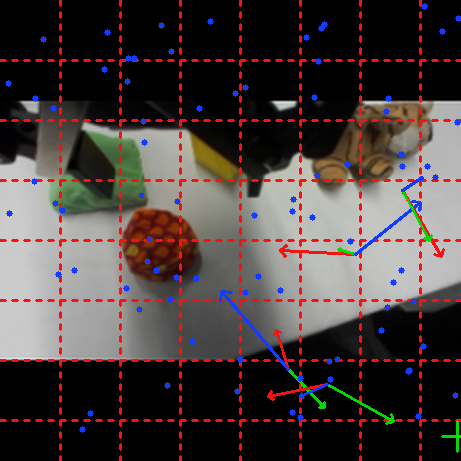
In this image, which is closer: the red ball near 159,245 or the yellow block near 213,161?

The red ball, it seems.

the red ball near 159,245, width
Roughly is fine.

7 cm, roughly.

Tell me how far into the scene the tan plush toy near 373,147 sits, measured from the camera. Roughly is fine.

Somewhere near 28 cm.

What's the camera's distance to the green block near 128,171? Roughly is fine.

It's about 28 cm away.

